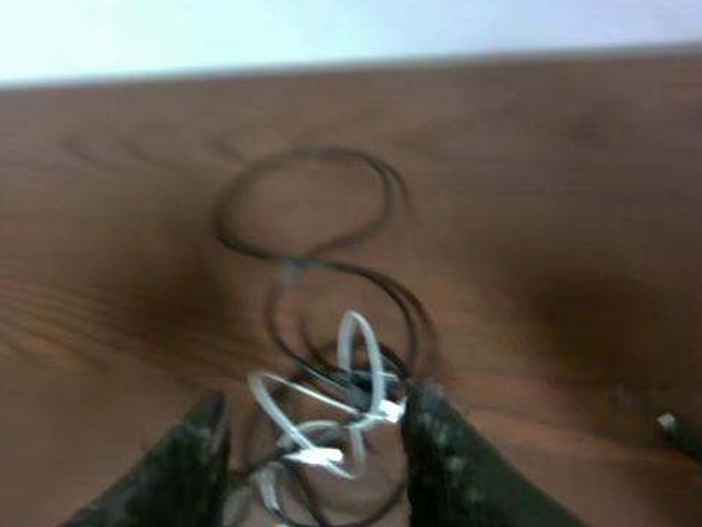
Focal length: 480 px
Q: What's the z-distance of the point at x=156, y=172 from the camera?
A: 0.481 m
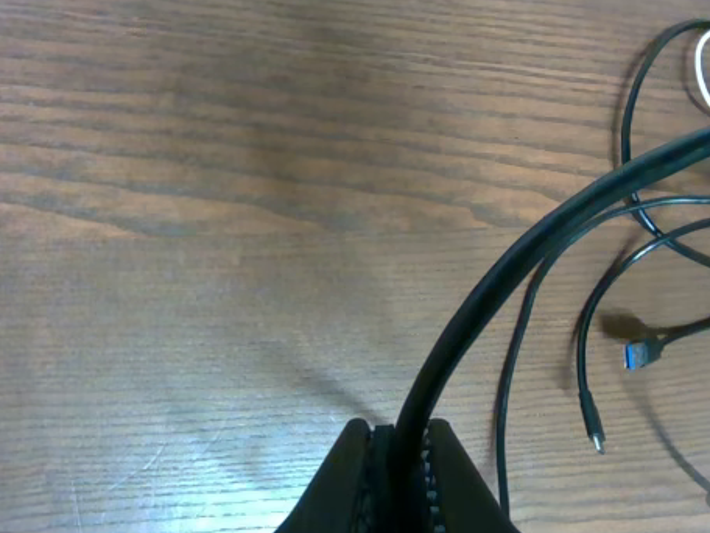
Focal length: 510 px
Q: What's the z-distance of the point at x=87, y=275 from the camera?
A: 0.241 m
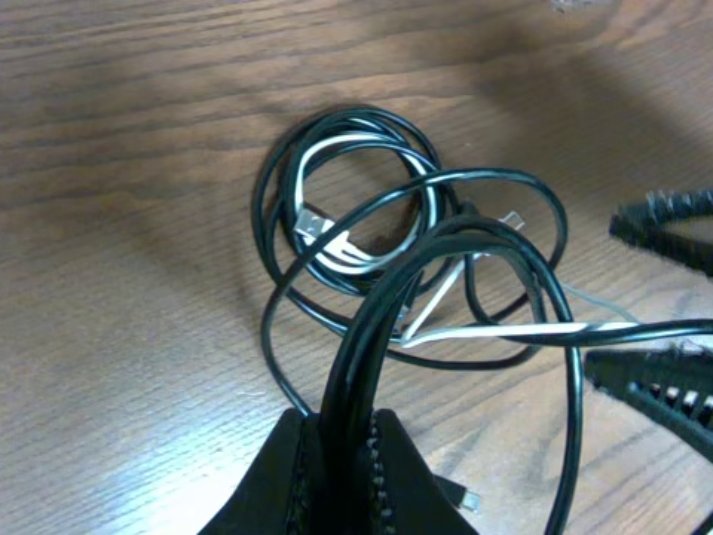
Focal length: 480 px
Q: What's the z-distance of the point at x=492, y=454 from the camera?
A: 0.277 m
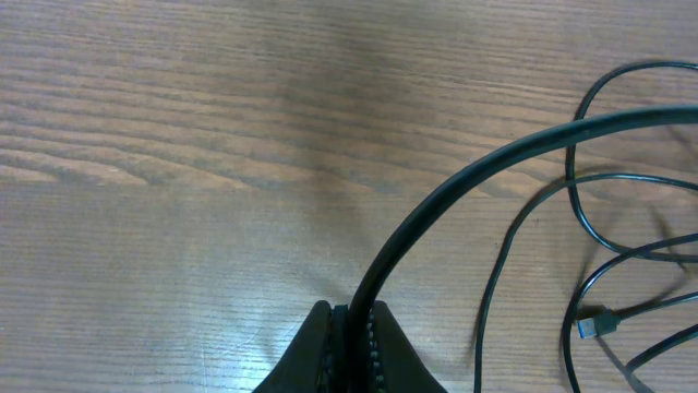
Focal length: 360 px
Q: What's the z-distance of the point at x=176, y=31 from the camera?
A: 0.265 m
